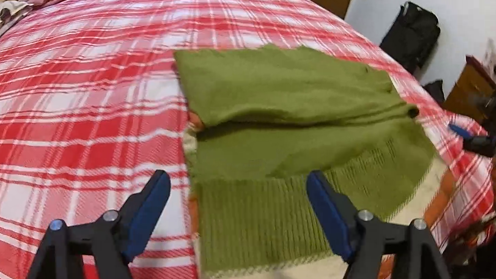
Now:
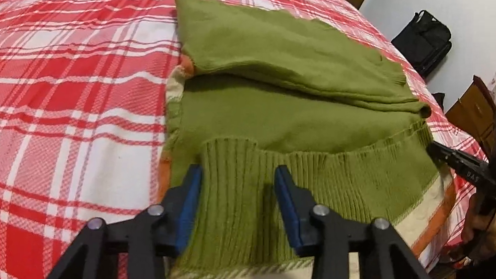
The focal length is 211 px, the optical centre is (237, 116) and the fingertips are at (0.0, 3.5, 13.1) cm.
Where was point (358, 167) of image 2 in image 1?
[346, 180]
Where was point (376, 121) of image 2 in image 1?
[361, 135]
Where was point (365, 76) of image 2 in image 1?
[350, 95]
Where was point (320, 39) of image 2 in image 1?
[306, 68]
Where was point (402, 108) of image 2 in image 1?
[388, 116]
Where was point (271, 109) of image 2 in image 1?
[267, 145]
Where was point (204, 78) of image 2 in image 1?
[211, 129]
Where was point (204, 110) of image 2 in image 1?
[215, 155]
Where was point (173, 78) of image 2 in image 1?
[187, 133]
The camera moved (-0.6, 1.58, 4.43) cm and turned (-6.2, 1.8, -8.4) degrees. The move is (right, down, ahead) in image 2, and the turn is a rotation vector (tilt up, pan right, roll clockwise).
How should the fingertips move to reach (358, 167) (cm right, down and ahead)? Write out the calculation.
Match in image 1: (346, 180)
Lens distortion: significant, but it mostly cancels in the depth
Without the rotation = (346, 180) rotated by (6.2, -1.8, 8.4) degrees = (326, 169)
Parallax in x = 326 − 358 = -32 px
Pixels from centre = 326 − 237 = 89 px
Depth = (focal length × move right − pixels from centre × move ahead) / parallax = (211 × (-0.6) − 89 × 4.43) / (-32) = (-126.6 − 394.27) / (-32) = -520.87 / (-32) = 16.3 cm
Right of the camera ≈ 10.9 cm
Down from the camera ≈ 4.5 cm
From the fingertips = (right, down, depth) − fingertips = (10.9, 4.5, 16.3) − (0.0, 3.5, 13.1) = (10.9, 1.0, 3.2) cm
Between the fingers? no
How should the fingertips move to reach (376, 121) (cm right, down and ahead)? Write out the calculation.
Match in image 1: (361, 135)
Lens distortion: too large to triangulate
Depth ≈ 19.2 cm
Right of the camera ≈ 15.1 cm
Down from the camera ≈ 0.5 cm
From the fingertips = (right, down, depth) − fingertips = (15.1, 0.5, 19.2) − (0.0, 3.5, 13.1) = (15.1, -3.0, 6.1) cm
Between the fingers? no
